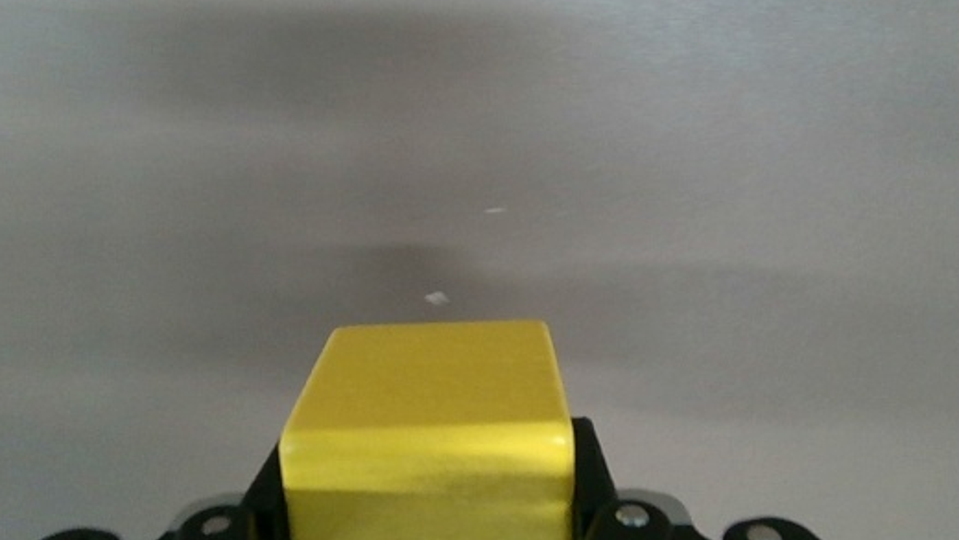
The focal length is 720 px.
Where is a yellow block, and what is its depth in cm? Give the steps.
Pixel: (428, 443)
Edges: (283, 476), (572, 476)
Apparent span = 572 − 283 = 289 px
Actual span ≈ 5.0 cm
Depth = focal length × actual span / apparent span = 720 × 5.0 / 289 = 12.5 cm
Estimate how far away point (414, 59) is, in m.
0.227
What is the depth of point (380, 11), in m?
0.224
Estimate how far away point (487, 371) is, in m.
0.144
